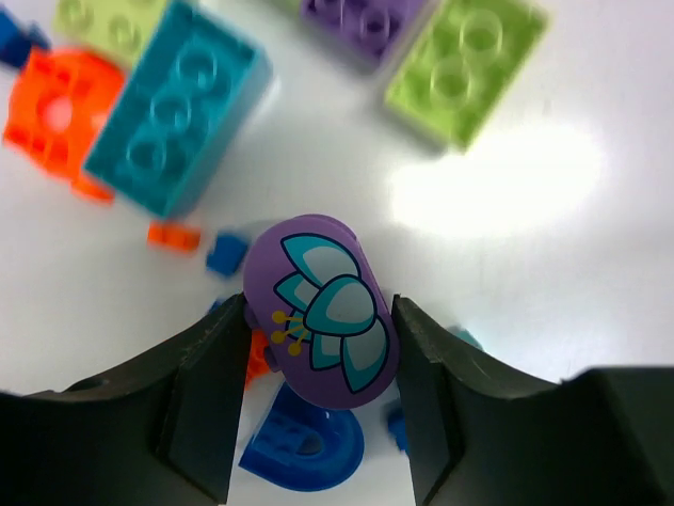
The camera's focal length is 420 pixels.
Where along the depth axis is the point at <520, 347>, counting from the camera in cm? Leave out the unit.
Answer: 16.0
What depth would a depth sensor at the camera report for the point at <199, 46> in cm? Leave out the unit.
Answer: 13.3
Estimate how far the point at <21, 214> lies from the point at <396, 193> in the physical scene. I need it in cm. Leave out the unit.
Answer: 14.2
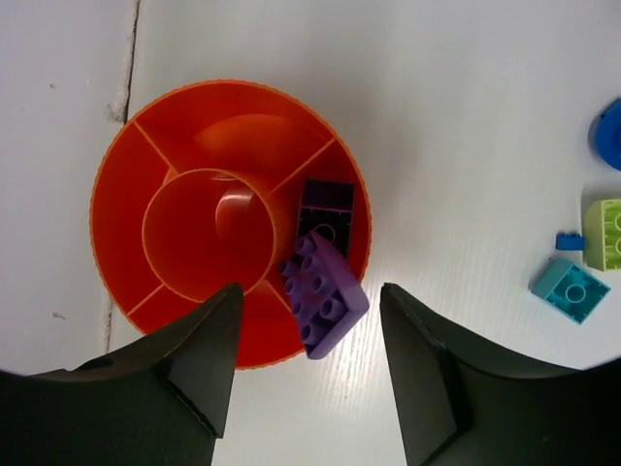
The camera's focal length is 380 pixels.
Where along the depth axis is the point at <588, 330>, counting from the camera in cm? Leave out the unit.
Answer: 27.7
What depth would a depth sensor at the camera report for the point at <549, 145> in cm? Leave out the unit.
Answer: 26.3
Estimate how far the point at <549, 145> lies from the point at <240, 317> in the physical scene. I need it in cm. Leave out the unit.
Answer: 24.4
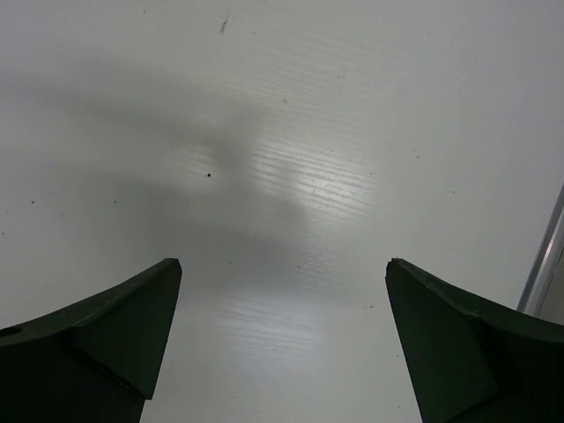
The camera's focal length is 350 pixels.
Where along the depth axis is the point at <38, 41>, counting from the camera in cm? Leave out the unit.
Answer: 19.4
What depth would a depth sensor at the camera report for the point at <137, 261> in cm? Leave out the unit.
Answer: 22.3
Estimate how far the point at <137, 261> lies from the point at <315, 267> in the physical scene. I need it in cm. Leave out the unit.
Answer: 11.9
